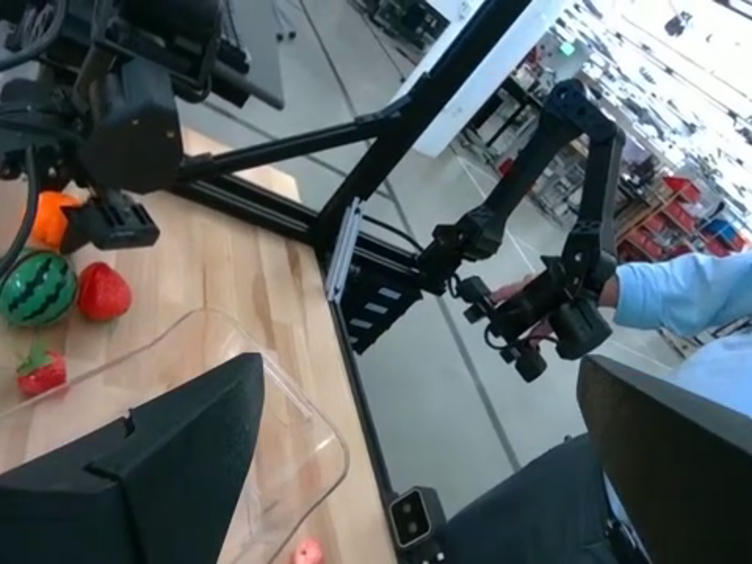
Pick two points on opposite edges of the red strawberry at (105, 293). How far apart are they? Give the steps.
Physical size ≈ 4.9 cm
Opposite edges: (105, 263), (105, 320)
Size in pixels = 320 - 263 = 57 px
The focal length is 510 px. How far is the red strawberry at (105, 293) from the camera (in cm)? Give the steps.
Distance = focal length * physical size / size in pixels = 510 * 4.9 / 57 = 43.8 cm
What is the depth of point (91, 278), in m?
0.433
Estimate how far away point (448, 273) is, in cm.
90.8
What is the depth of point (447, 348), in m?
2.649
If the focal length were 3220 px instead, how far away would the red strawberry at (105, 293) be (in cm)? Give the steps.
Distance = focal length * physical size / size in pixels = 3220 * 4.9 / 57 = 276.8 cm
